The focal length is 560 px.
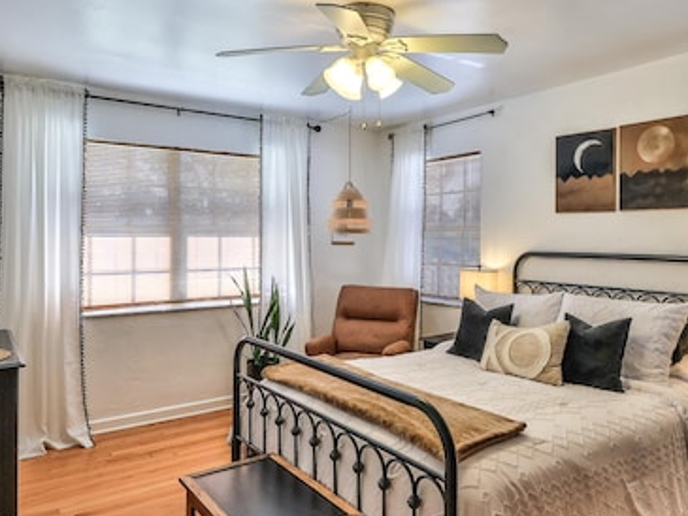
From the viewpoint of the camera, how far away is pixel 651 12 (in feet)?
8.44

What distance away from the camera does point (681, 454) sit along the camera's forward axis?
2.33 m

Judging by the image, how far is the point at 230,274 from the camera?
16.2 ft

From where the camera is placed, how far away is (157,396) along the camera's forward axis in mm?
4595

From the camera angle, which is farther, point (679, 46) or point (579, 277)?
point (579, 277)

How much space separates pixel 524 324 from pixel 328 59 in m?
2.03

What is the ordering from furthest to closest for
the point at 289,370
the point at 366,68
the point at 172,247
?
the point at 172,247
the point at 289,370
the point at 366,68

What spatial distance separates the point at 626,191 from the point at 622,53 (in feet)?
2.81

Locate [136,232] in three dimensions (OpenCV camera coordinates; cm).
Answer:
(-160, -20, 450)

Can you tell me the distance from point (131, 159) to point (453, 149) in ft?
8.59

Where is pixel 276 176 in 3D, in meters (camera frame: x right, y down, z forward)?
(-0.59, -0.72, 4.99)

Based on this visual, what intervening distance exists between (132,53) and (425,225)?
2.77m

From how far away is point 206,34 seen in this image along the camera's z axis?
120 inches

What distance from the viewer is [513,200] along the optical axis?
4.26 metres

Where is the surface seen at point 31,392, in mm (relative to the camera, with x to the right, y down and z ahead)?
(-2139, 923, 4058)

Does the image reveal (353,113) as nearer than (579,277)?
No

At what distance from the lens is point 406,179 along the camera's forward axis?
5248 mm

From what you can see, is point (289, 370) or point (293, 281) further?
point (293, 281)

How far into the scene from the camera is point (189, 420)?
15.1 ft

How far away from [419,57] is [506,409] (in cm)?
205

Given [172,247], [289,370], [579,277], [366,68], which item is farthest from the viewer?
[172,247]

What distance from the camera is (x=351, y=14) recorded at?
219cm

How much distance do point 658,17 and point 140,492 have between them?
148 inches
